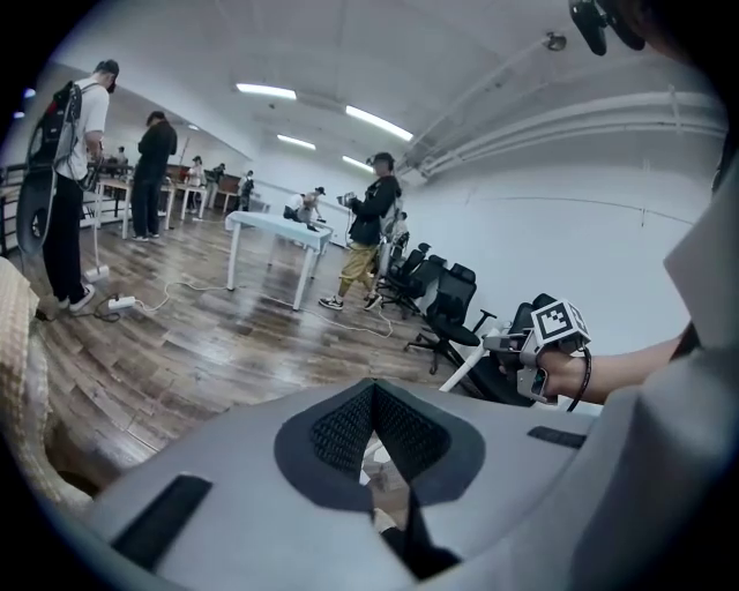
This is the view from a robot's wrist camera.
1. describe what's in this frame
A fisheye view over dark gripper fingers of a white-walled room with a wood-look floor, people standing around tables, black office chairs along the wall, and an arm at right beside a device with a black-and-white marker cube.
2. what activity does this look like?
People working at tables with handheld gripper devices, probably collecting data
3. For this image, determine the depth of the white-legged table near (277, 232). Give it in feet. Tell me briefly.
4.4 feet, roughly.
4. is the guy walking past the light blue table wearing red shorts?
No, they're tan/khaki.
